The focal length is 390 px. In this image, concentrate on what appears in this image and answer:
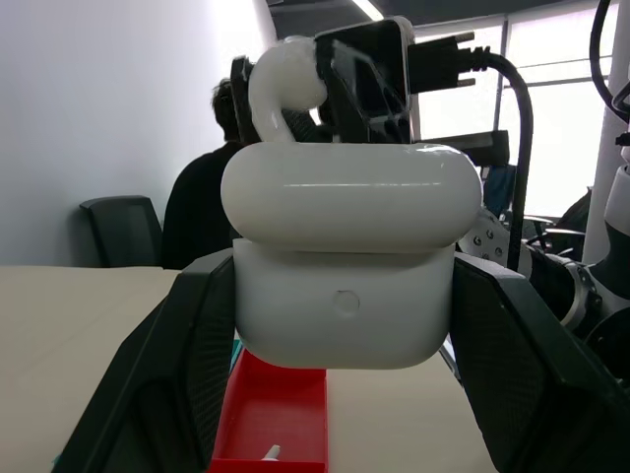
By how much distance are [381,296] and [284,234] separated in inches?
0.98

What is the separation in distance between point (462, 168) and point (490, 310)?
0.029m

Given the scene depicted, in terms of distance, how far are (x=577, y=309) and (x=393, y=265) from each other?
0.832 feet

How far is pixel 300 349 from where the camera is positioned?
88mm

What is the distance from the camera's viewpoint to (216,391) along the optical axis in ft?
0.243

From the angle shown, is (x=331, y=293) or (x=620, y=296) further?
(x=620, y=296)

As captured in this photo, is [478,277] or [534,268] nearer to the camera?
[478,277]

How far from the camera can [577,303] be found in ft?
0.882

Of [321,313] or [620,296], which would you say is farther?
[620,296]

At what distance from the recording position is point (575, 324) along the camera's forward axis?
0.270 m

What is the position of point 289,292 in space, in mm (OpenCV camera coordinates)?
(-5, 12, 85)

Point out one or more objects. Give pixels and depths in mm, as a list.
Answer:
- white case (345, 266): 84 mm

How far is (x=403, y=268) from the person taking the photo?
83 millimetres

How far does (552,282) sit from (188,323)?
0.278 meters

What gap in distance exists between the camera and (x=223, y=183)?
0.265ft

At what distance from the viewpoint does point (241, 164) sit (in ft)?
0.259

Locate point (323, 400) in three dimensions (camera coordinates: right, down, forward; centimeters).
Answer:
(0.9, 15.5, 37.0)

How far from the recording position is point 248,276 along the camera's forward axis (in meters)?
0.087
